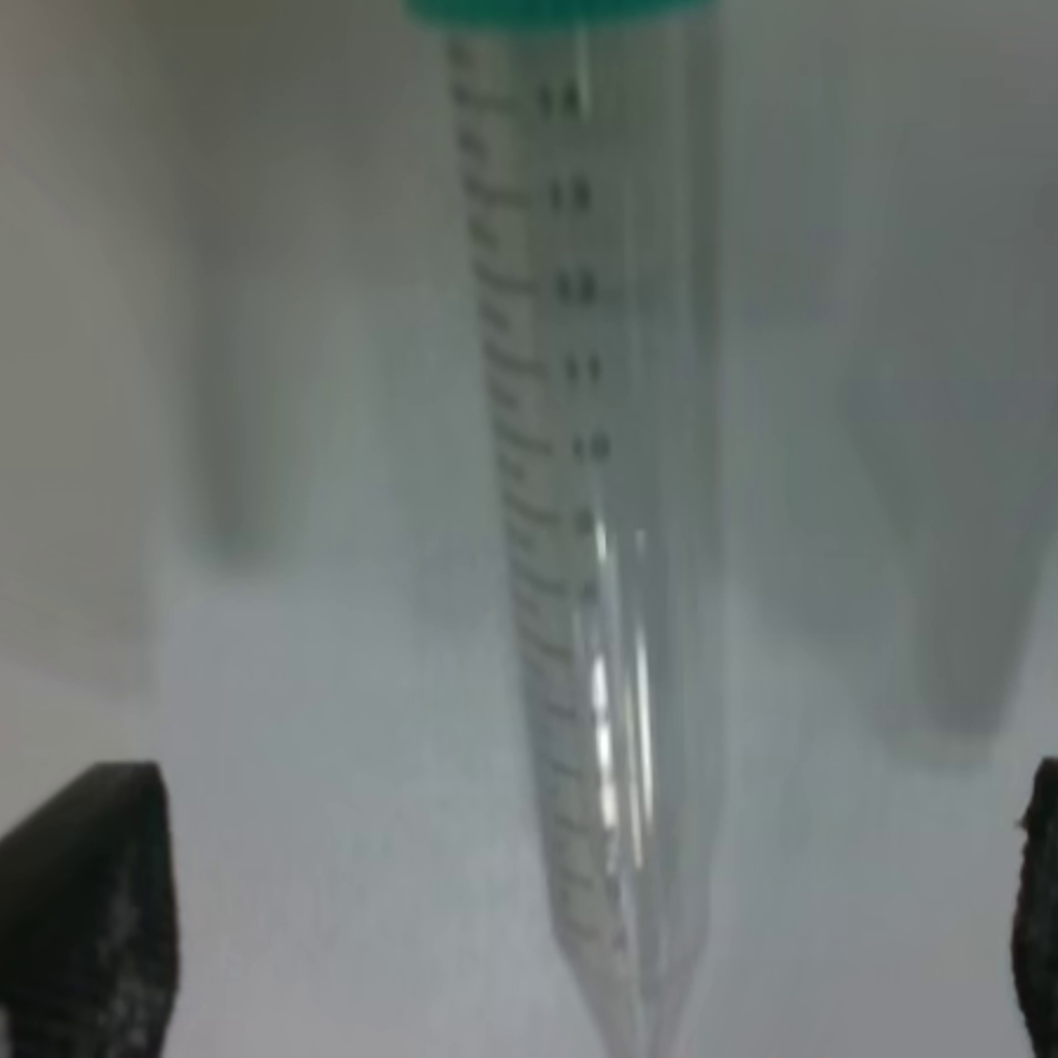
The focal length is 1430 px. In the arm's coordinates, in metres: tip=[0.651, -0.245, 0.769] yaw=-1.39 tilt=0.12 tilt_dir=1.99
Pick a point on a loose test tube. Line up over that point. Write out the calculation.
Loose test tube: pixel (583, 590)
Spot straight below the gripper: (593, 727)
Error right in the picture ≈ -0.001 m
Error up in the picture ≈ 0.014 m
Picture right, in the arm's axes = (cos(yaw), sin(yaw)) = (cos(-1.39), sin(-1.39)) = (0.180, -0.984)
Picture up, in the arm's axes = (-sin(yaw), cos(yaw)) = (0.984, 0.180)
Move = error right · picture right + error up · picture up = -0.001 · (0.180, -0.984) + 0.014 · (0.984, 0.180) = (0.014, 0.004) m
New position = tip + move = (0.651, -0.245) + (0.014, 0.004) = (0.665, -0.241) m
Distance to move = √(0.014² + 0.004²) = 0.015 m
Lined up to begin with (within 0.02 m)? 0.015 < 0.02, so yes
